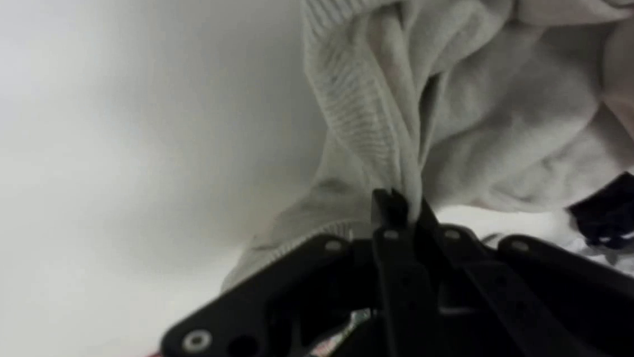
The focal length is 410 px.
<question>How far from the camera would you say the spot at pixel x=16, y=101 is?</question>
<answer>Estimated at 22.4 cm.</answer>
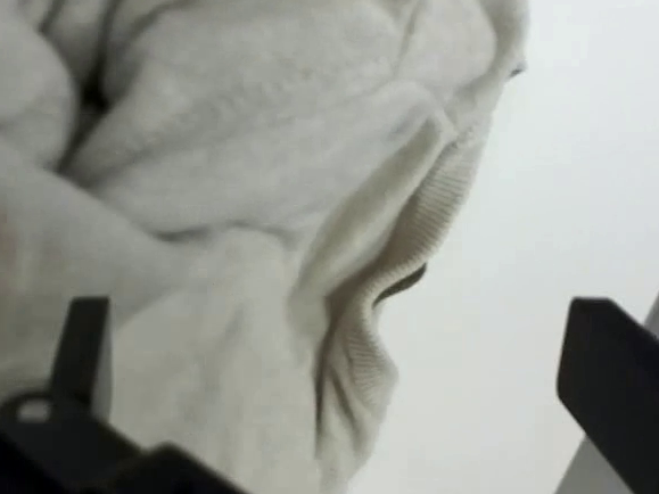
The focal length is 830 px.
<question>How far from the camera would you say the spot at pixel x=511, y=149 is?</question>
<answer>Estimated at 41.5 cm.</answer>
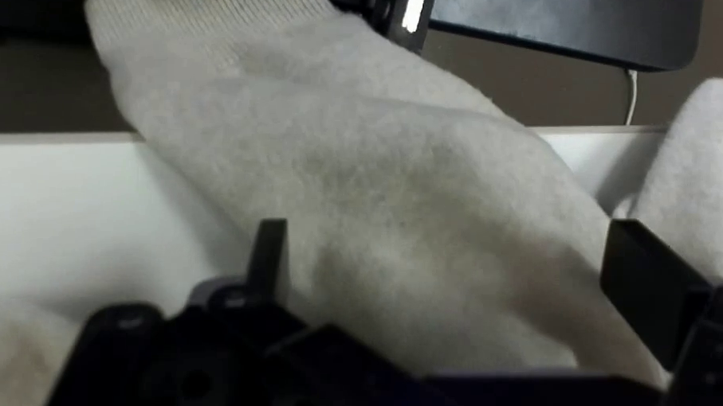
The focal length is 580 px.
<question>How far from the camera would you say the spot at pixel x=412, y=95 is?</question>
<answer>Estimated at 18.9 cm.</answer>
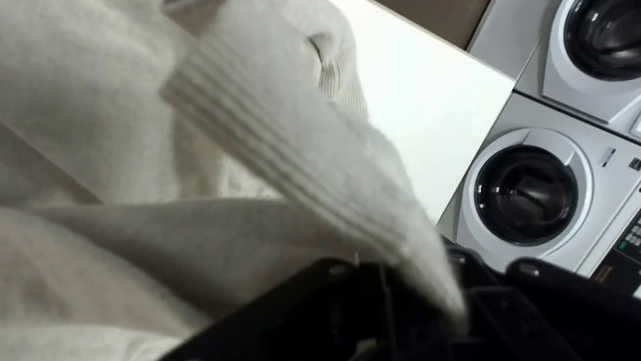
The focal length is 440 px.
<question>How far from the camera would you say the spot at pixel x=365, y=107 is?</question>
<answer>Estimated at 38.6 cm.</answer>
